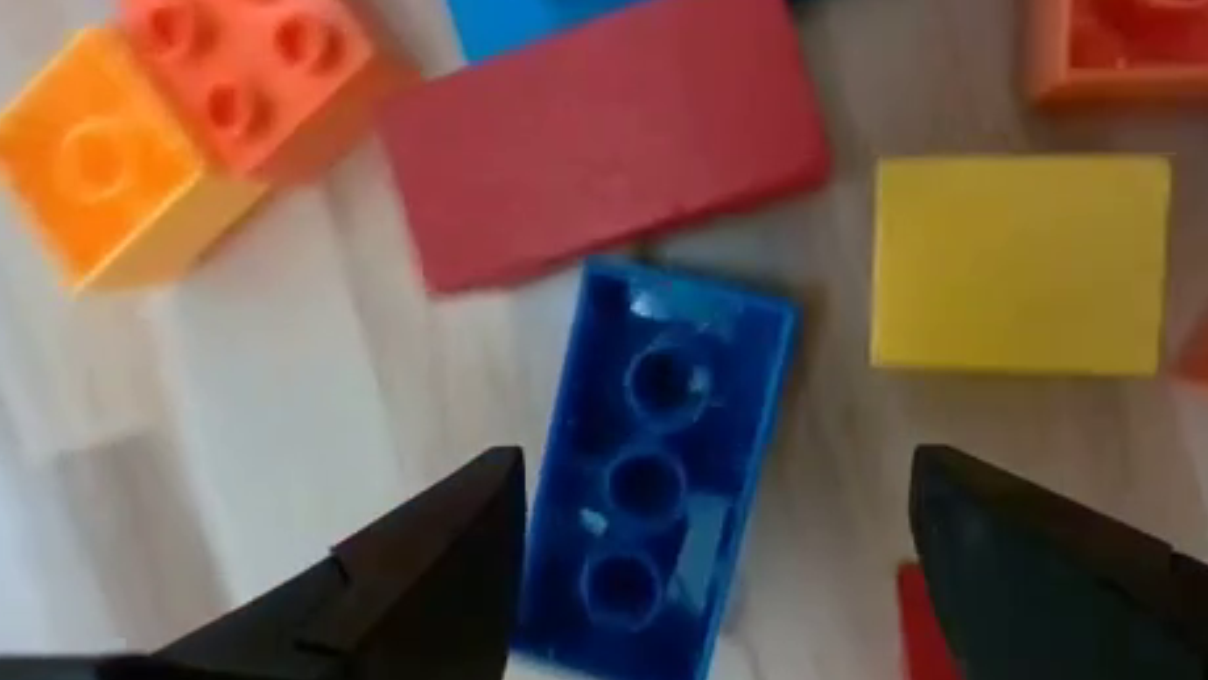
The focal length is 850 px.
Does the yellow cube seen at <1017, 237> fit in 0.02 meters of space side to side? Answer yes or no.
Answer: no
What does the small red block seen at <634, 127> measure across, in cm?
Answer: Around 2.9 centimeters, I'd say.
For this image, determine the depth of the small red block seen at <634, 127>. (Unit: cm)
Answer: 11.5 centimeters or so.
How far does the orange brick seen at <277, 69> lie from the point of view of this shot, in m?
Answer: Somewhere near 0.133 meters.
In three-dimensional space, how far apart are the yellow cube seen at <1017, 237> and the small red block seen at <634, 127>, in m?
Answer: Somewhere around 0.055 meters.
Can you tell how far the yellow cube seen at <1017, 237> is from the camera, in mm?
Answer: Looks like 116 millimeters.
